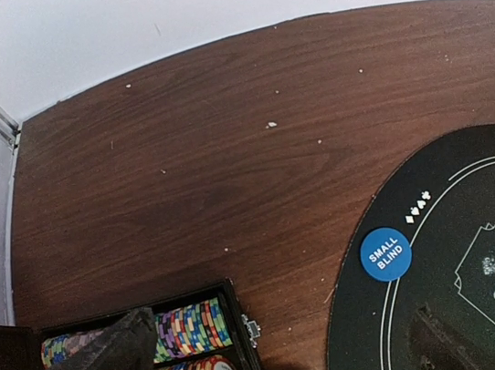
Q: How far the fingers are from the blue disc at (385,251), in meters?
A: ~0.19 metres
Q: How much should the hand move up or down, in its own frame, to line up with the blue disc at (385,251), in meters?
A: 0.09 metres down
